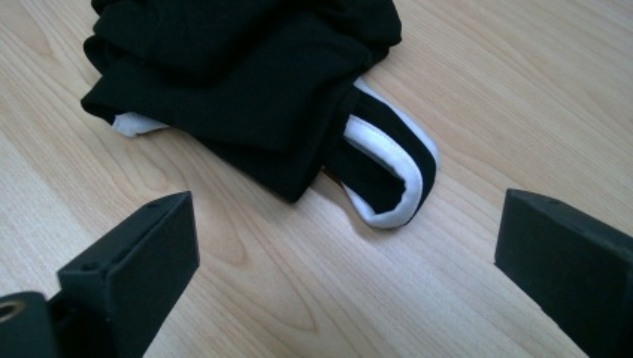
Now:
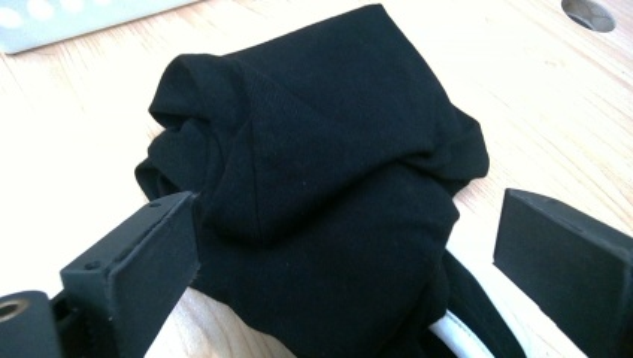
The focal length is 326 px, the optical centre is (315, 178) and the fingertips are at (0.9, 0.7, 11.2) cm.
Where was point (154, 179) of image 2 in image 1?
[102, 52]
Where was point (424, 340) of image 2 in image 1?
[346, 150]
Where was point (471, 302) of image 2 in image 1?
[381, 113]
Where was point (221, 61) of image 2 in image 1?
out of view
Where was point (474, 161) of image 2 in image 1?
[387, 24]
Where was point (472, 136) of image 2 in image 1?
[385, 5]
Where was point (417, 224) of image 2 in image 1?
[323, 43]
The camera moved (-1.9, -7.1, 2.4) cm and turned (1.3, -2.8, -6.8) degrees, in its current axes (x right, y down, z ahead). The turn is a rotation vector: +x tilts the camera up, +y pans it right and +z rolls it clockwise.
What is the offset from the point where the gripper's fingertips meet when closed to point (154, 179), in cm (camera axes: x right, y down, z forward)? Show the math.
In image 1: (102, 52)
Lens distortion: small
With the camera's turn undone = (102, 52) rotated by (-1.3, 2.8, 6.8) degrees = (141, 41)
Parallax in y = 41 − 179 = -138 px
Pixels from centre = 41 − 178 = -137 px
Depth = (focal length × move down − pixels from centre × move ahead) / parallax = (326 × (-7.1) − (-137) × 2.4) / (-138) = (-2314.6 − (-328.8)) / (-138) = -1985.8 / (-138) = 14.4 cm
Right of the camera = (x − centre x) × depth / focal length = (154 − 315) × 14.4 / 326 = -7.1 cm
Down from the camera = (y − centre y) × depth / focal length = (179 − 178) × 14.4 / 326 = 0.0 cm
From the fingertips = (right, down, depth) − fingertips = (-7.1, 0.0, 14.4) − (0.9, 0.7, 11.2) = (-8.0, -0.7, 3.2) cm
Between the fingers? no
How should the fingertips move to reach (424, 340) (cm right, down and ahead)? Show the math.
In image 1: (346, 150)
Lens distortion: small
With the camera's turn undone = (346, 150) rotated by (-1.3, 2.8, 6.8) degrees = (365, 162)
Parallax in y = 162 − 340 = -178 px
Pixels from centre = 162 − 178 = -16 px
Depth = (focal length × move down − pixels from centre × move ahead) / parallax = (326 × (-7.1) − (-16) × 2.4) / (-178) = (-2314.6 − (-38.4)) / (-178) = -2276.2 / (-178) = 12.8 cm
Right of the camera = (x − centre x) × depth / focal length = (424 − 315) × 12.8 / 326 = 4.3 cm
Down from the camera = (y − centre y) × depth / focal length = (340 − 178) × 12.8 / 326 = 6.4 cm
From the fingertips = (right, down, depth) − fingertips = (4.3, 6.4, 12.8) − (0.9, 0.7, 11.2) = (3.4, 5.7, 1.6) cm
Between the fingers? no
